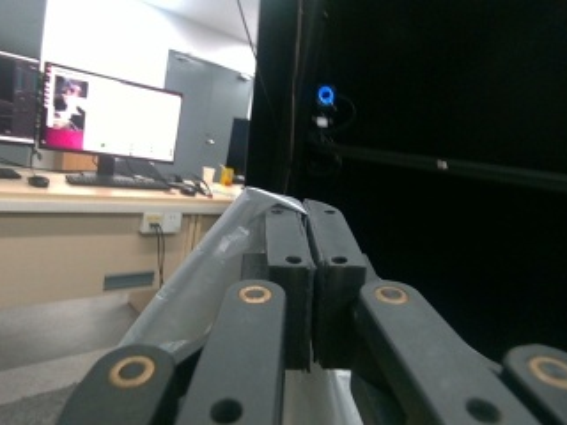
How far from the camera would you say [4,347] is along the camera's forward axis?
1531 millimetres

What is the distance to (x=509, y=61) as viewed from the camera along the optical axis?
1.10 m

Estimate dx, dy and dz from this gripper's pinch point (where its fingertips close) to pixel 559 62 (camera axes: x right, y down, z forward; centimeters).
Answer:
(70.2, -39.2, 90.8)

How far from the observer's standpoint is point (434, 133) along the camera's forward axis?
1258 mm

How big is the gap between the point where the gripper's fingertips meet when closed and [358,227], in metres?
1.42

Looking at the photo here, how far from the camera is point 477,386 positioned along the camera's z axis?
5.2 centimetres

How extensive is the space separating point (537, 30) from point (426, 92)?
1.055 ft

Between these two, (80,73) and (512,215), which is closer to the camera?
(512,215)

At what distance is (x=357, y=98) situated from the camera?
1.48 m

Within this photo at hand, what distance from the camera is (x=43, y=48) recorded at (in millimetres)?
1742

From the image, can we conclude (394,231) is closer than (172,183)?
Yes

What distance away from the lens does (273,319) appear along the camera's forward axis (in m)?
0.07

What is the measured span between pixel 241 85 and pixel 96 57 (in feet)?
6.08

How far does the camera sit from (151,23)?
4.07m

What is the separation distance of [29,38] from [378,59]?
5.076ft

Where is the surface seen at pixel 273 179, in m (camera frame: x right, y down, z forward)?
(-0.041, -0.130, 1.527)

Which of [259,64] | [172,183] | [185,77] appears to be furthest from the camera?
[185,77]

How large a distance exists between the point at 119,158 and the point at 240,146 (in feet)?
2.63

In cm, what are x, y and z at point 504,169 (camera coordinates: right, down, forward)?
(60.6, -12.0, 109.2)

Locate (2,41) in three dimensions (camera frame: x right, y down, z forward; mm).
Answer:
(-1233, -752, 1606)

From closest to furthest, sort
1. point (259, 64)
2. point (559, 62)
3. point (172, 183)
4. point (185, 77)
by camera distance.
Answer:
point (559, 62) → point (259, 64) → point (172, 183) → point (185, 77)

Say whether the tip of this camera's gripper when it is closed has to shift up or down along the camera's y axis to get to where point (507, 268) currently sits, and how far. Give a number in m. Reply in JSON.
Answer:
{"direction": "down", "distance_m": 0.151}

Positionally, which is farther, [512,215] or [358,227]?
[358,227]

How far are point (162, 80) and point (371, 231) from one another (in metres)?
3.68

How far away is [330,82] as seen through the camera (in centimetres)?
152.4

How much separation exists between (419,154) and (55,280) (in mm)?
1346

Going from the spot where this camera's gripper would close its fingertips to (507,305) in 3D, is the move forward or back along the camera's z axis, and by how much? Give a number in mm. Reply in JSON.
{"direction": "forward", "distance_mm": 1013}
